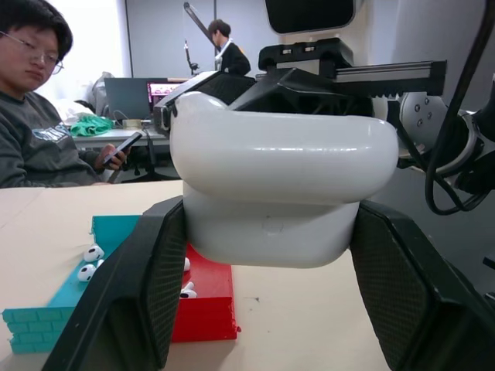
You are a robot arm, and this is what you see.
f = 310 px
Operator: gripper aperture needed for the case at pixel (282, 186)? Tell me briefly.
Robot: Probably around 1.8in.
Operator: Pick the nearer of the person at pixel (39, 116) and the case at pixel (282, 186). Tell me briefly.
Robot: The case is the nearer one.
